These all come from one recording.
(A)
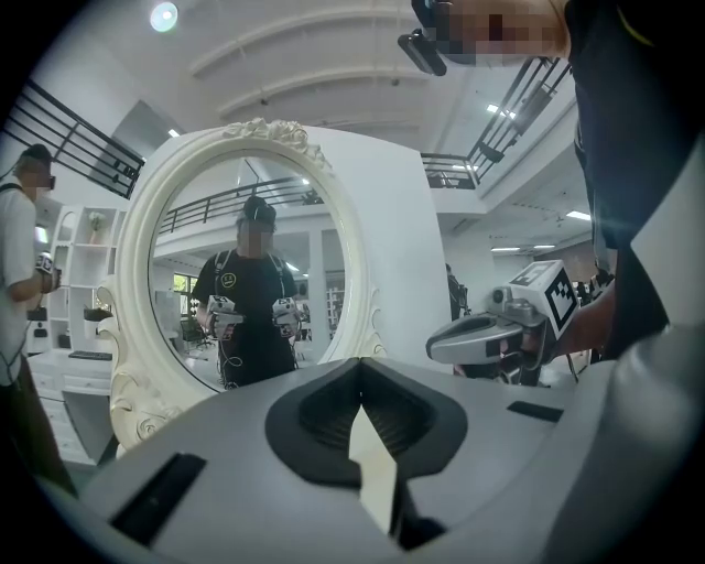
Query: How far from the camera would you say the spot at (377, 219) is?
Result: approx. 31.4 inches
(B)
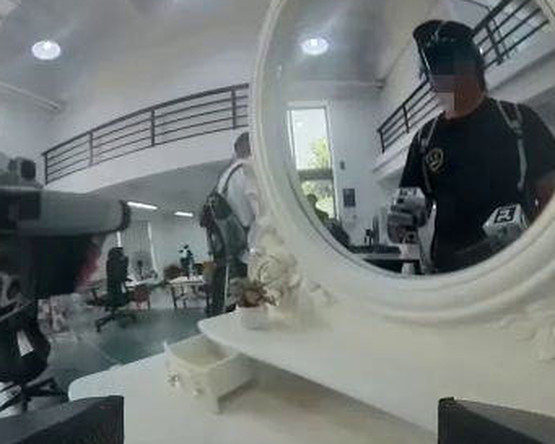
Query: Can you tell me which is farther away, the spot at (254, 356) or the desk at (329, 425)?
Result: the spot at (254, 356)
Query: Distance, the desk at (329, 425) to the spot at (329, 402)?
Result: approx. 1.9 inches
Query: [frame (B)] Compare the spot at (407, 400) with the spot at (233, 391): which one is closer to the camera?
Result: the spot at (407, 400)
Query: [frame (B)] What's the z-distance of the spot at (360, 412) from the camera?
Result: approx. 10.4 inches
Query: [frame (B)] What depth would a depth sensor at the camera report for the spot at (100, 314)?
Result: approx. 121.2 inches
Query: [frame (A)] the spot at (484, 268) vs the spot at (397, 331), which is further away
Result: the spot at (484, 268)
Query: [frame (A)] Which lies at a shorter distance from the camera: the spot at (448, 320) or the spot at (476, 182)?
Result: the spot at (448, 320)
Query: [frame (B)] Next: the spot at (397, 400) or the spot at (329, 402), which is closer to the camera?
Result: the spot at (397, 400)
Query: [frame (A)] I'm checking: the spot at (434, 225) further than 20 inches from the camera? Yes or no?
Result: yes
